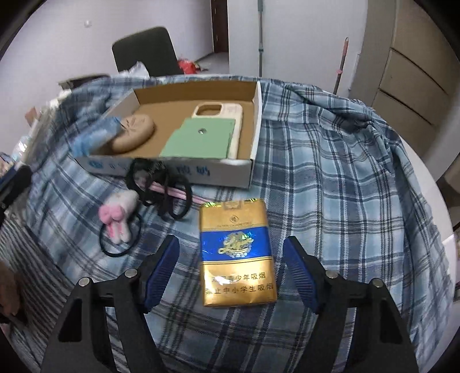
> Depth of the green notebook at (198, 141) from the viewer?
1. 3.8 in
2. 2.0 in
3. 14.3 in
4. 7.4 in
4
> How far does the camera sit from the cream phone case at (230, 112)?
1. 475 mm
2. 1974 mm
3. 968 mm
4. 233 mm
4
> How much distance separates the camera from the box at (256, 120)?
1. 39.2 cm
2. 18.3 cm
2
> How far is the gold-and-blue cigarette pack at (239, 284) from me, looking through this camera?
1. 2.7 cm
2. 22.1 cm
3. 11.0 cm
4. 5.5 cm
3
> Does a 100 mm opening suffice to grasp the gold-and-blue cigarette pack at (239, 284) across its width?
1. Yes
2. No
1
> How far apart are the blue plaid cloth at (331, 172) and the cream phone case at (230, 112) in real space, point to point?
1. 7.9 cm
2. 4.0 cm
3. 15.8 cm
3
